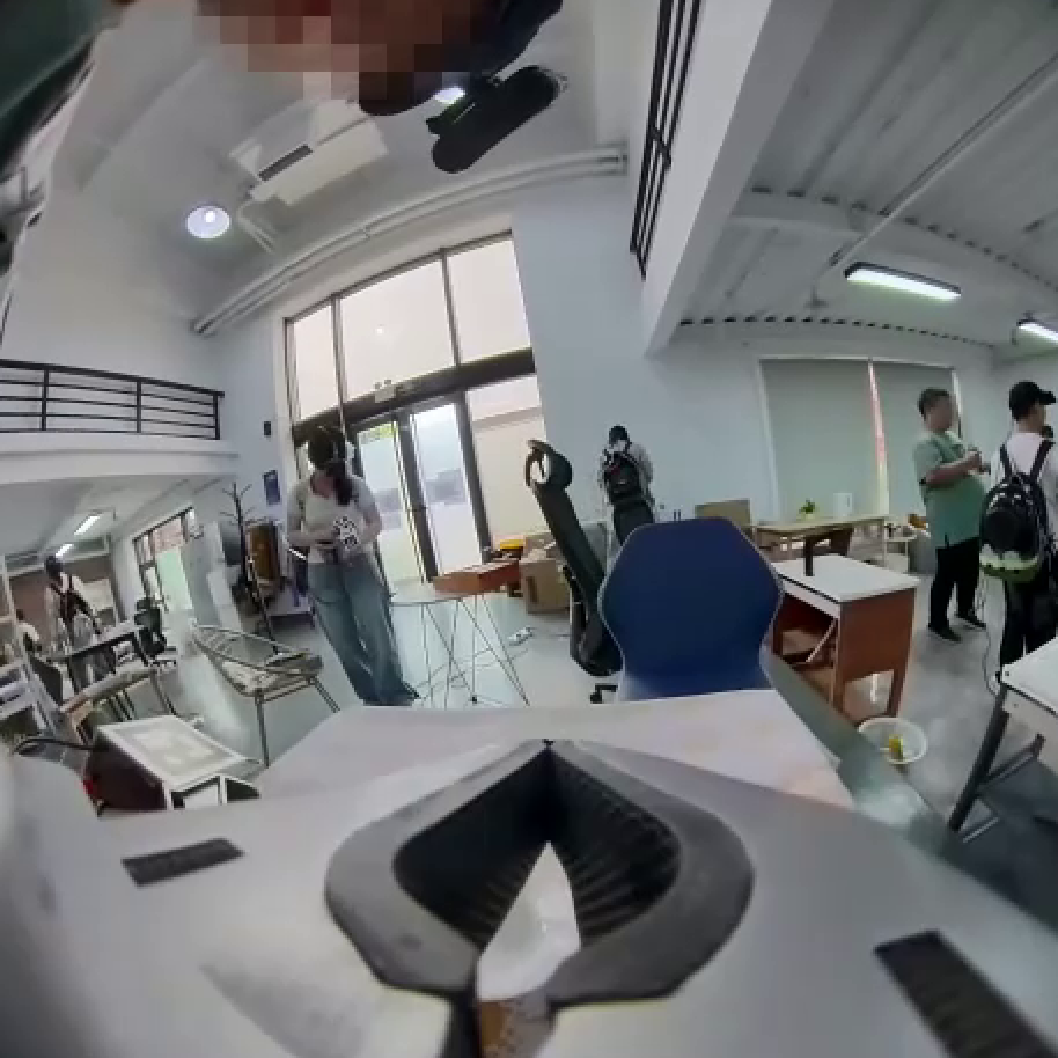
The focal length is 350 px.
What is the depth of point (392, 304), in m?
3.521
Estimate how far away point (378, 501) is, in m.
4.051
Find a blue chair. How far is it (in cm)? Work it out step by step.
Position in the image: (688, 612)
Edge pixels: (603, 615), (781, 599)
Apparent size = √((781 − 603)² + (615 − 599)²) = 179 px
Physical size ≈ 44.2 cm
Distance from the camera = focal length × physical size ÷ apparent size = 350 × 44.2 ÷ 179 = 86.4 cm
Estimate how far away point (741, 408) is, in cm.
322.4
